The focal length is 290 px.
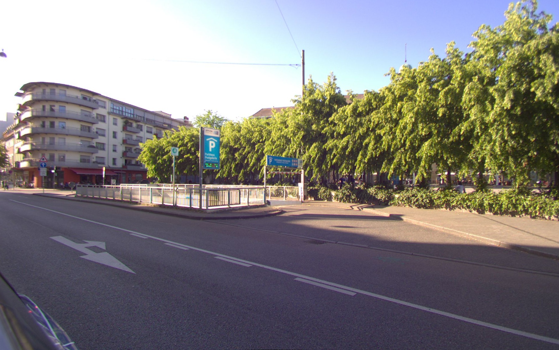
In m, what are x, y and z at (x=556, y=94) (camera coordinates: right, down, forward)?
(9.37, -2.57, 9.66)

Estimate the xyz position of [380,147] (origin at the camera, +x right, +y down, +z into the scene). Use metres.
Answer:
(5.61, -1.36, 15.47)

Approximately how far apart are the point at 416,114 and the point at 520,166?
425 centimetres

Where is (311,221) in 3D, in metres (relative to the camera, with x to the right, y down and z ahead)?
(1.41, 1.79, 11.37)

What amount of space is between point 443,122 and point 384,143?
3.08 metres

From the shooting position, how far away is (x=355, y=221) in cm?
1121

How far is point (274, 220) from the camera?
38.6 ft

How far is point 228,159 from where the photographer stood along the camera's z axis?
2917 centimetres

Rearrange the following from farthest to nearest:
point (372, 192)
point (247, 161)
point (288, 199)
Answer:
point (247, 161)
point (288, 199)
point (372, 192)

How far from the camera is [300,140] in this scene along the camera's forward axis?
2001 centimetres

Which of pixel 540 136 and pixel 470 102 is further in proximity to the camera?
pixel 470 102

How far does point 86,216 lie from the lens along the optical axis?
497 inches

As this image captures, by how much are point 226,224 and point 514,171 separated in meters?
11.1

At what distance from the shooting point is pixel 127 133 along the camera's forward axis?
216ft

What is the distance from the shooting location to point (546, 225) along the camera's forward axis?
9500 mm

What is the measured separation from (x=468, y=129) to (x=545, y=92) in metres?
2.98

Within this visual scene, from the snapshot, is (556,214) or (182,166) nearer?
(556,214)

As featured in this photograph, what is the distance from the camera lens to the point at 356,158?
1734 centimetres

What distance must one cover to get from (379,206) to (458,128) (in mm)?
5790

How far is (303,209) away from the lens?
52.4ft

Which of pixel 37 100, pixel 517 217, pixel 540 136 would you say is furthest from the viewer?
pixel 37 100

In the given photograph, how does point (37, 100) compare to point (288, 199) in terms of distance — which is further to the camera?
point (37, 100)

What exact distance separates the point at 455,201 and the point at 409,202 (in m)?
2.16
